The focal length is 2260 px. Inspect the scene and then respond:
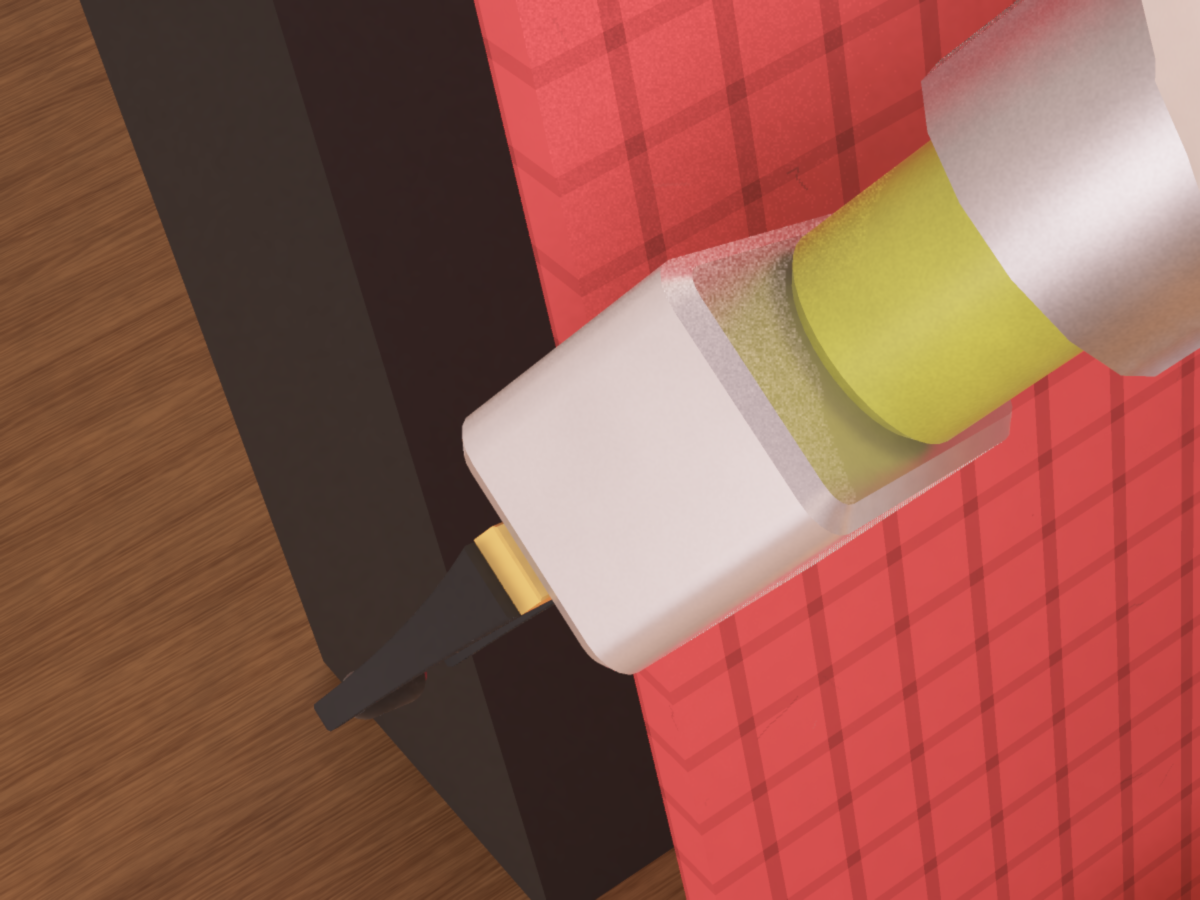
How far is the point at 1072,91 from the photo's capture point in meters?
0.365

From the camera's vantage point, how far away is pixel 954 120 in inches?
14.93

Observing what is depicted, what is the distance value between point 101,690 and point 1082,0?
1841 millimetres

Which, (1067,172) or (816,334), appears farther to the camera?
(816,334)

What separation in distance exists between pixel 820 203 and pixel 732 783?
186 mm

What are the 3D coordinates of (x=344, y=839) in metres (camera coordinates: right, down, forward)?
(-0.217, 0.331, 1.919)

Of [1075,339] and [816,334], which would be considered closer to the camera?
[1075,339]

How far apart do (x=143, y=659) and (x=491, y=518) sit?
0.698 meters

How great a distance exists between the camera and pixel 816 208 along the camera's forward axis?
555mm

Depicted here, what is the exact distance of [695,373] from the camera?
0.386 m

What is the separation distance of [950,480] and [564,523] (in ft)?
0.848

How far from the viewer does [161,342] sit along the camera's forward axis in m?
2.491

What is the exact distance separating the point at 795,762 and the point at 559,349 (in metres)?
0.292

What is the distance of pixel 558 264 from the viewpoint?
52.7 centimetres

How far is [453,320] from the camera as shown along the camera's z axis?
143.5 cm

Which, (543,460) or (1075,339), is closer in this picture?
(1075,339)

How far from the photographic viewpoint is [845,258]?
403mm

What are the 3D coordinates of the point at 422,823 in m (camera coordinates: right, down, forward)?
(-0.151, 0.317, 1.918)

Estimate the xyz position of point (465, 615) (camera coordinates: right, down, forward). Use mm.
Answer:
(-25, 31, 427)

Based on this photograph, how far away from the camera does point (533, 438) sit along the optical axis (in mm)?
405
